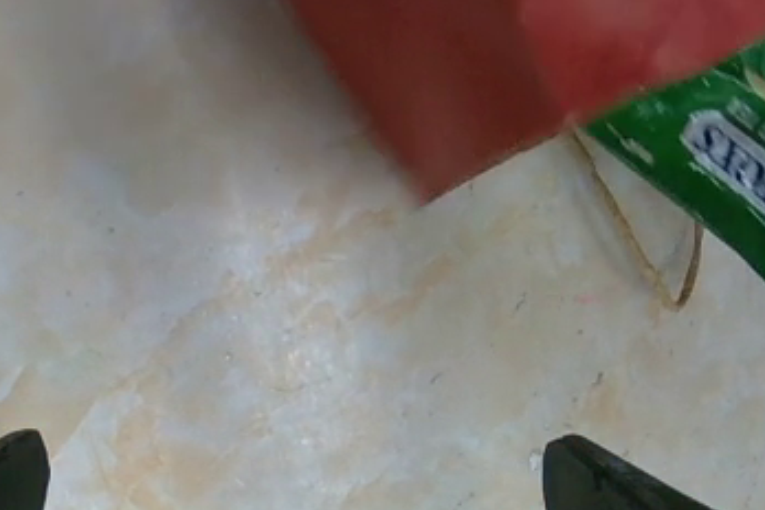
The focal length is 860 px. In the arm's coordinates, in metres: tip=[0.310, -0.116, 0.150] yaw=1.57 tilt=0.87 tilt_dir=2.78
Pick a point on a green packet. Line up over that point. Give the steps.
Green packet: pixel (726, 137)
Spot straight below the gripper: (139, 381)
Gap right in the picture ≈ 0.191 m
Gap up in the picture ≈ 0.079 m
Picture right, in the arm's axes = (cos(yaw), sin(yaw)) = (cos(1.57), sin(1.57)) = (0.001, 1.000)
Picture up, in the arm's axes = (-sin(yaw), cos(yaw)) = (-1.000, 0.001)
Move = gap right × picture right + gap up × picture up = 0.191 × (0.001, 1.000) + 0.079 × (-1.000, 0.001) = (-0.079, 0.191) m
Goal = tip + move = (0.310, -0.116) + (-0.079, 0.191) = (0.231, 0.075) m
Distance to move = √((-0.079)² + 0.191²) = 0.207 m
Lined up already (within 0.02 m)? 0.207 ≥ 0.02, so no
